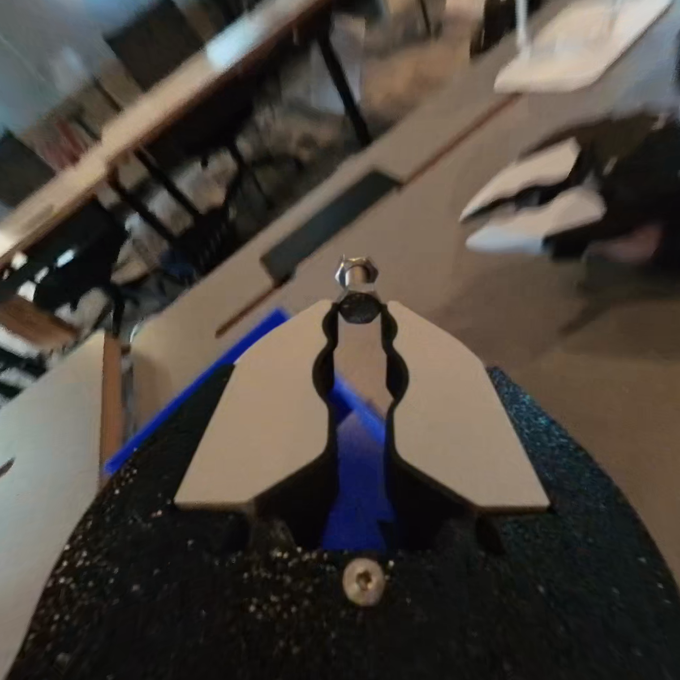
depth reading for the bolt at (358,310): 13.6 cm
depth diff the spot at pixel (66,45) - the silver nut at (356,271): 260.3 cm
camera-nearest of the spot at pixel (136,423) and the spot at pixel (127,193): The spot at pixel (136,423)
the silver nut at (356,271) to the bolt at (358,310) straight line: 1.8 cm
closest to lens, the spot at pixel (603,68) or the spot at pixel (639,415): The spot at pixel (639,415)
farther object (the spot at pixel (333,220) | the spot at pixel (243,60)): The spot at pixel (243,60)
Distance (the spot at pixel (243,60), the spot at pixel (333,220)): 121.2 cm
